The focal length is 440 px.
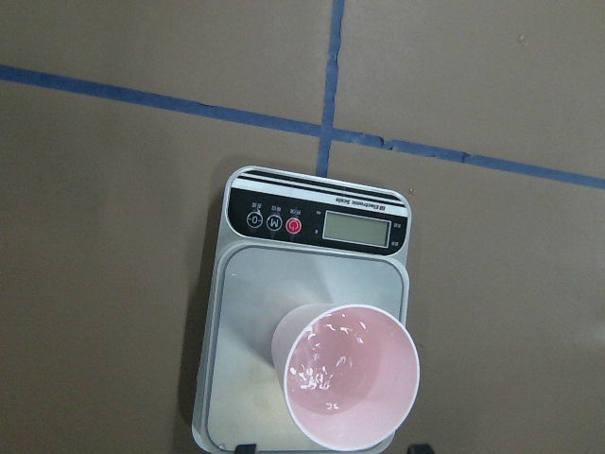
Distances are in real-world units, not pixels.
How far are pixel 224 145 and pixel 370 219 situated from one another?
126 mm

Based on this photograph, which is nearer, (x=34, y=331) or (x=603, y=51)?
(x=34, y=331)

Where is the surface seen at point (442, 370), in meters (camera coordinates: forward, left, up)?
(0.380, -0.121, -0.121)

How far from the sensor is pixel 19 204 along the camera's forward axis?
29.9 centimetres

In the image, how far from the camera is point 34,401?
0.30 meters

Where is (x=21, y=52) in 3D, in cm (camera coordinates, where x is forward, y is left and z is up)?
(30.1, 19.4, 12.2)

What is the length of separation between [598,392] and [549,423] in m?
0.06

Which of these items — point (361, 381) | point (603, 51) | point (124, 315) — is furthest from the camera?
point (603, 51)

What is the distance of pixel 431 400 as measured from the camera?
0.38 metres

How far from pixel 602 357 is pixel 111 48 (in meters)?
0.51

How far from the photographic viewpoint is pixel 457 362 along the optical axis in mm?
384

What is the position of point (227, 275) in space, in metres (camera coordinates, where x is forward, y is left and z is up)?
(0.299, 0.051, -0.031)

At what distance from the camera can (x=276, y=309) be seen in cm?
30.8

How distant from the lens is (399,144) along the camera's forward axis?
37.3cm

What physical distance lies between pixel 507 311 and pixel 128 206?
0.33 m

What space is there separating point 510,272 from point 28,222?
15.42 inches

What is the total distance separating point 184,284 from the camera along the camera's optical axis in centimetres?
32.6

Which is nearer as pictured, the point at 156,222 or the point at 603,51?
the point at 156,222

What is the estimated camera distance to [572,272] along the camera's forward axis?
41.7cm

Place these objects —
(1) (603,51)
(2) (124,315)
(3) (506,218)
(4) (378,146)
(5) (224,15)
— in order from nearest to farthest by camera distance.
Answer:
1. (2) (124,315)
2. (5) (224,15)
3. (4) (378,146)
4. (3) (506,218)
5. (1) (603,51)

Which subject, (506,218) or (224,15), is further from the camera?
(506,218)

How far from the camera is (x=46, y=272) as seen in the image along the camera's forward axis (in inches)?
11.91

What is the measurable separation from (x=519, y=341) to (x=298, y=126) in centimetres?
27.8
